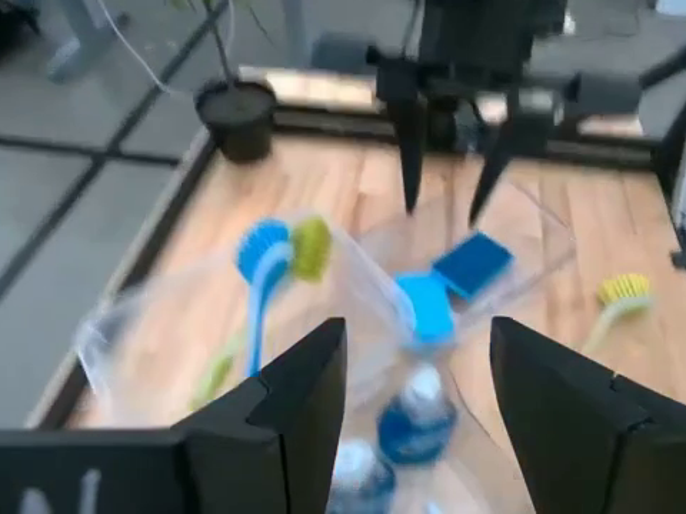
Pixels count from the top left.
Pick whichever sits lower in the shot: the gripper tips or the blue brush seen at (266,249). the gripper tips
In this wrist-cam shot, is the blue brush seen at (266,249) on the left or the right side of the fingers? left
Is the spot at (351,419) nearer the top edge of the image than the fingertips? no
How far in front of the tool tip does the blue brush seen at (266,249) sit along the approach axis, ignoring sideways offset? about 12.5 inches
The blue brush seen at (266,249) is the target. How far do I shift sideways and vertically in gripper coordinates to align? left 4.7 inches, then down 3.3 inches
